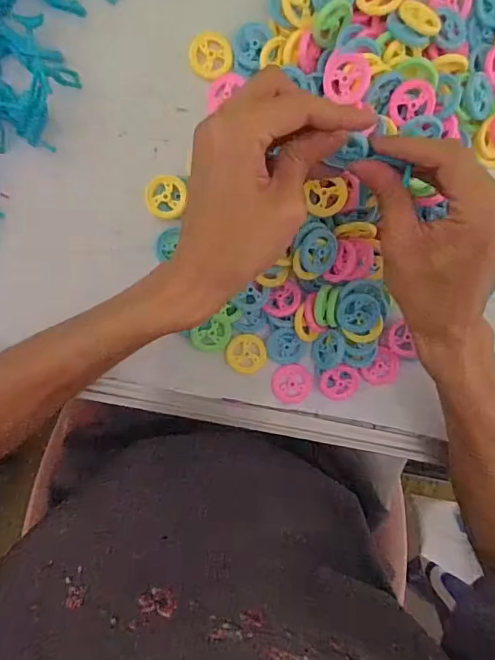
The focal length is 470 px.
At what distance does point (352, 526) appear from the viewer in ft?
1.372

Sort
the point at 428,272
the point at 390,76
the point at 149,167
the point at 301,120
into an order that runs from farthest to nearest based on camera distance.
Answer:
the point at 149,167 > the point at 390,76 > the point at 428,272 > the point at 301,120

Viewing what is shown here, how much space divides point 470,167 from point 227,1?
0.685 feet

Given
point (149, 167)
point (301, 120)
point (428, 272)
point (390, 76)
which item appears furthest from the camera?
point (149, 167)

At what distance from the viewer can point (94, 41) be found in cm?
31.2

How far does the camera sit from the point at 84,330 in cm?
27.2

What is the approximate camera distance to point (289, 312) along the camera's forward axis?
1.092ft

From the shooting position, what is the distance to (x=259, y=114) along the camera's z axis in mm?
228

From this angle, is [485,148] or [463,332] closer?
[463,332]

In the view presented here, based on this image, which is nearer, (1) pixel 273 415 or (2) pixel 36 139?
(2) pixel 36 139

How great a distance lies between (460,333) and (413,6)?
0.215 meters

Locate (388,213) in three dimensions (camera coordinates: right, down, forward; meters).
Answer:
(0.079, -0.065, 0.260)

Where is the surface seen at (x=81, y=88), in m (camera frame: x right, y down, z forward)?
(-0.111, -0.162, 0.313)

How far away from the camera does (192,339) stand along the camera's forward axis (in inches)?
13.23

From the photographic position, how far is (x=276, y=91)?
23.3cm

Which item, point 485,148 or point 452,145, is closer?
point 452,145

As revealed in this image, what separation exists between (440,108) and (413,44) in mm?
45

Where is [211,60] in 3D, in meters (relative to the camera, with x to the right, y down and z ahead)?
(-0.025, -0.184, 0.319)

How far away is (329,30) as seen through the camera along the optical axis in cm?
30.9

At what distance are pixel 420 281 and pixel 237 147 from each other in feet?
0.407

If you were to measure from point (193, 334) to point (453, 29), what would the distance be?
277 mm

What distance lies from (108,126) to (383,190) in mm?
193

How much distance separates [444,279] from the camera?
254mm
